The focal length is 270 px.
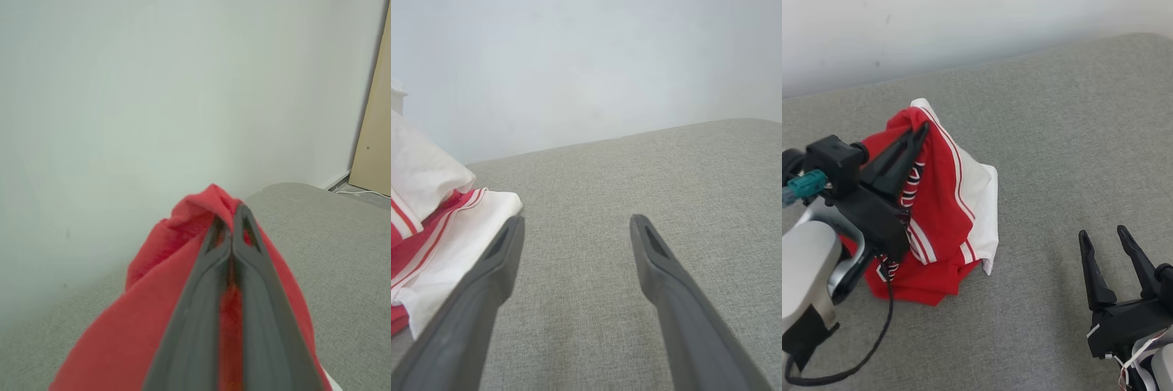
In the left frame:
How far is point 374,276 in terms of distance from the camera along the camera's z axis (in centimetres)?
31.5

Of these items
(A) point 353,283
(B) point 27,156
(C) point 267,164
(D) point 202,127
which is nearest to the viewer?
(A) point 353,283

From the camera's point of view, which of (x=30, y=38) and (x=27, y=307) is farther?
(x=27, y=307)

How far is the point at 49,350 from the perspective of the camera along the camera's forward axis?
24.3 centimetres

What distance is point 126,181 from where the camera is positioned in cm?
47.1

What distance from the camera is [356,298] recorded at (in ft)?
0.925

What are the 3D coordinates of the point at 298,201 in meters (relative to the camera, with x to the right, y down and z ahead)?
(0.208, 0.012, 0.522)

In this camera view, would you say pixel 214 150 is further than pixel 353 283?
Yes

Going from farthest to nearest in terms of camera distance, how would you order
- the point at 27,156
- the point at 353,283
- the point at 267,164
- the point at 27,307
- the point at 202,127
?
the point at 267,164
the point at 202,127
the point at 27,307
the point at 27,156
the point at 353,283

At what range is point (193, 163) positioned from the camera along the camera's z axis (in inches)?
22.36

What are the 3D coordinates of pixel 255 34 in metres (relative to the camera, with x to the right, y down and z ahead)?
(0.130, -0.356, 0.557)

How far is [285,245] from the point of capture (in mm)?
374

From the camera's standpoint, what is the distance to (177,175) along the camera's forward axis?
547mm

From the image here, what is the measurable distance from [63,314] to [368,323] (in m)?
0.310

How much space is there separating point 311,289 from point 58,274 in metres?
0.372

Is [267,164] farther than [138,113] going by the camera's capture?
Yes

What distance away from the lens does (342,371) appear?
212 mm

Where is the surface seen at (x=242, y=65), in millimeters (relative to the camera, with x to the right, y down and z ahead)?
(101, -284, 563)

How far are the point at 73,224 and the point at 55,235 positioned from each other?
28 mm

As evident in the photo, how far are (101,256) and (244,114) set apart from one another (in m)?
0.429

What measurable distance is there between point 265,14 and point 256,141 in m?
0.288

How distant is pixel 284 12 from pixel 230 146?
35.3 centimetres

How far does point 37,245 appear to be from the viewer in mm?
401
